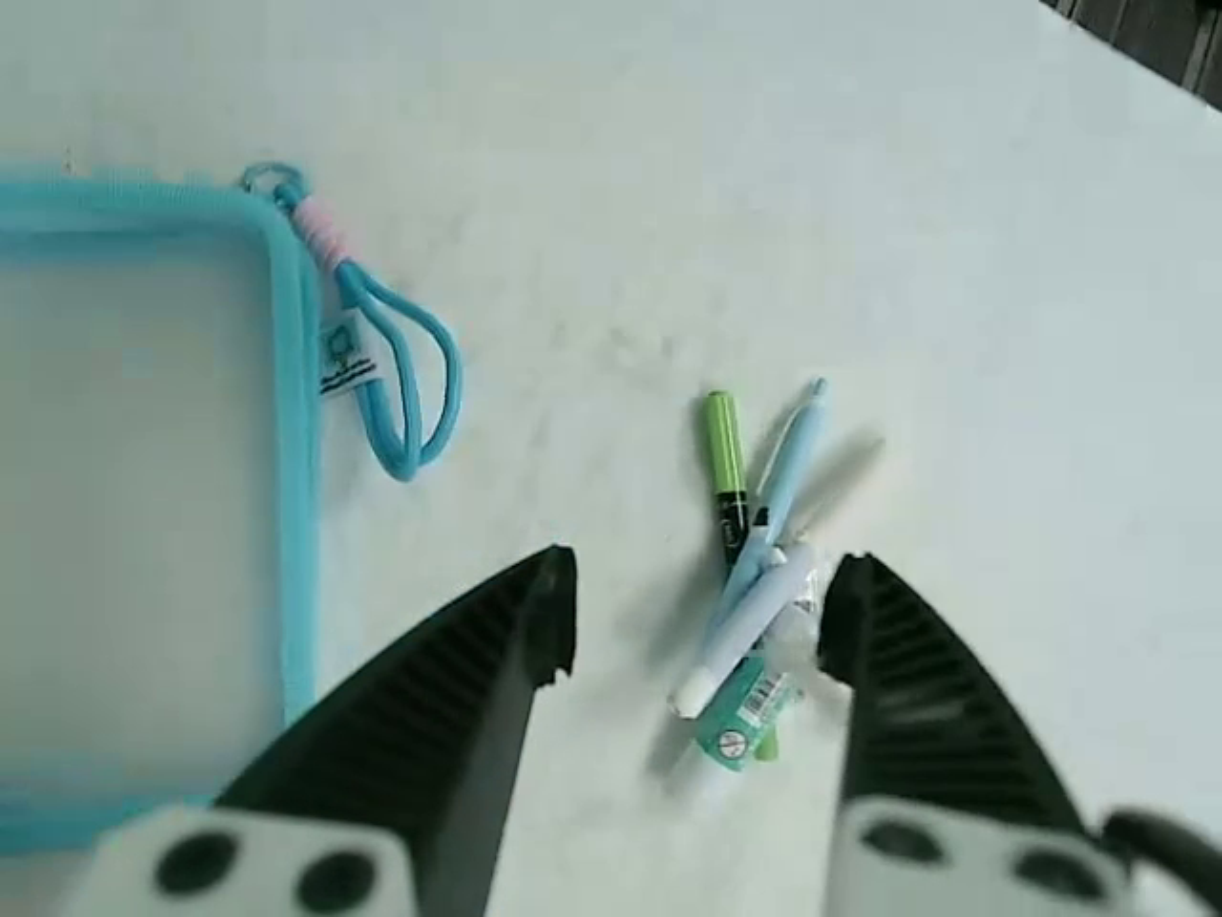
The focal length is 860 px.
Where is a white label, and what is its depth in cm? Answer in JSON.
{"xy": [350, 363], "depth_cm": 30.5}
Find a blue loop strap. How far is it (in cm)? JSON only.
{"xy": [401, 453], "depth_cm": 30.2}
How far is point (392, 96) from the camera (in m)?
0.342
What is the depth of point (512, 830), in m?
0.299
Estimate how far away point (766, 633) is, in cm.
30.9
